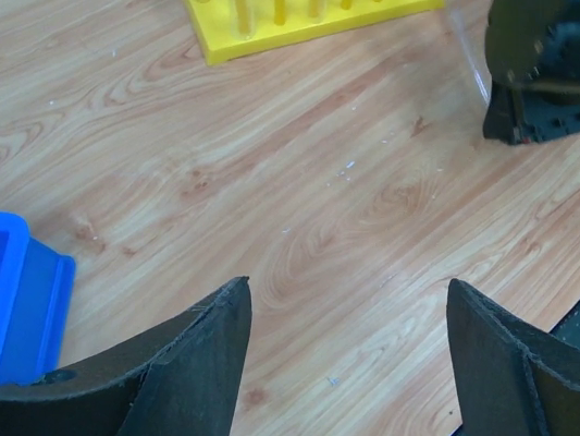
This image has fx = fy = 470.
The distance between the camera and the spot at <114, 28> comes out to 42.6 centimeters.
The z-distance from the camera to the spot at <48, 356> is 32.8 centimeters.
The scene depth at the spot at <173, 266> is 36.4 centimeters.
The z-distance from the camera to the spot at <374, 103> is 41.5 centimeters.
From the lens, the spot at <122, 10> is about 43.2 centimeters away.
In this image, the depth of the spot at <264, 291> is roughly 36.0 centimeters.
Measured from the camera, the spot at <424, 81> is 42.5 centimeters away.
